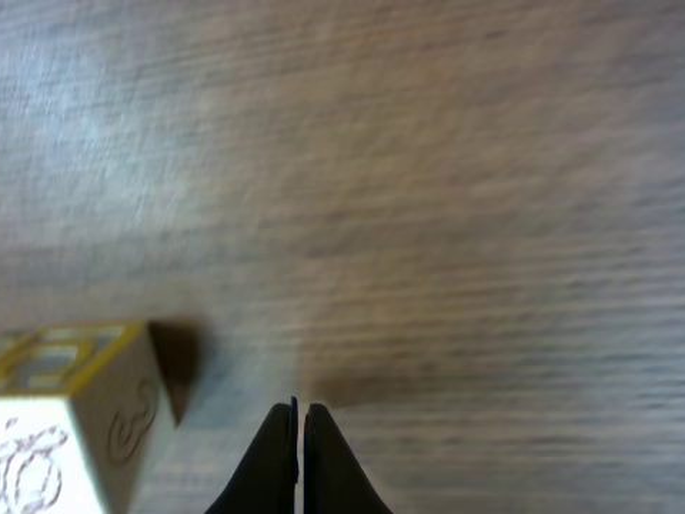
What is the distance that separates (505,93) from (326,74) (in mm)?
31

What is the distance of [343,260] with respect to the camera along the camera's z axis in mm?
93

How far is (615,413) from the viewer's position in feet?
0.327

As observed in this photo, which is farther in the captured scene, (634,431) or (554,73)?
(634,431)

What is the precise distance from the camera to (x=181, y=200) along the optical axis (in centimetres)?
9.1

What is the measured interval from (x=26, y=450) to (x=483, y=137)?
99 mm

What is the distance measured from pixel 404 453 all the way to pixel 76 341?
0.077 meters

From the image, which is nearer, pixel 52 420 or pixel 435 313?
pixel 52 420

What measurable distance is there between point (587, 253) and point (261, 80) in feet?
0.222

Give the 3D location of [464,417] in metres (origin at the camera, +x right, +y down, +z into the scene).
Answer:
(0.026, 0.035, 0.103)

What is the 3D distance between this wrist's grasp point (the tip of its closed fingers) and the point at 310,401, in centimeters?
1.0

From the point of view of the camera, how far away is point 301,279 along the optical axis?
0.095 metres

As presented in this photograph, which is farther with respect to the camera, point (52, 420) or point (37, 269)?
point (37, 269)

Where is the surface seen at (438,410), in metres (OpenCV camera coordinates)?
(0.021, 0.033, 0.103)

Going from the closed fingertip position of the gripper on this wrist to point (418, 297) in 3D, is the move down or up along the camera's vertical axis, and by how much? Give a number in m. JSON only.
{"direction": "up", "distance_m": 0.026}

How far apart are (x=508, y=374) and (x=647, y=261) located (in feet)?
0.108

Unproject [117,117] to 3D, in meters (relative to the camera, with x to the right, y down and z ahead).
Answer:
(-0.044, -0.027, 0.087)

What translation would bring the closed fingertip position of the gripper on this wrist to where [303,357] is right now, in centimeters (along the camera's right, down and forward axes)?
(0.0, -1.3, 0.6)

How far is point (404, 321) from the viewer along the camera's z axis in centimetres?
9.6

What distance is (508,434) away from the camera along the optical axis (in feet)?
0.339

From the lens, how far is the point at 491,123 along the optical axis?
83mm

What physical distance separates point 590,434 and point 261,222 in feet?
0.268

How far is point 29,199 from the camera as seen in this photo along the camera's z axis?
0.094 metres

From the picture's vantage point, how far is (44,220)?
9.5cm

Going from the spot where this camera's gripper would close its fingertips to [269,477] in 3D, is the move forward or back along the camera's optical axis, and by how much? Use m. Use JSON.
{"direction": "back", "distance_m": 0.032}
